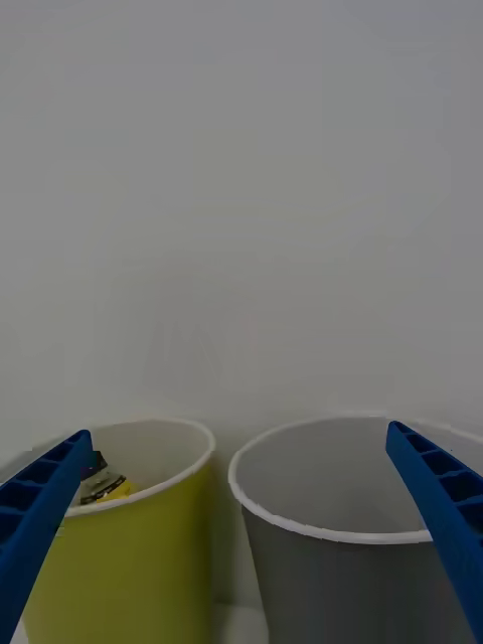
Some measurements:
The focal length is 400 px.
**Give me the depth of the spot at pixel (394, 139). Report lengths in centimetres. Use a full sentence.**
From the lens, the spot at pixel (394, 139) is about 35.5 cm away.

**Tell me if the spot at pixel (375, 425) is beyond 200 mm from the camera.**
yes

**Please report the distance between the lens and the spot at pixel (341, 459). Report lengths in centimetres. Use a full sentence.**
The camera sees the spot at pixel (341, 459) at a depth of 38.7 cm.

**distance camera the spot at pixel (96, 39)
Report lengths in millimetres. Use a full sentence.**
From where the picture was taken, the spot at pixel (96, 39) is about 425 mm away.

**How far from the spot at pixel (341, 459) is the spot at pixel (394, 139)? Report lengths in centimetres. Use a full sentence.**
Measured point to point, the spot at pixel (394, 139) and the spot at pixel (341, 459) are 30.5 cm apart.

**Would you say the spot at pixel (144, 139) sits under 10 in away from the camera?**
no

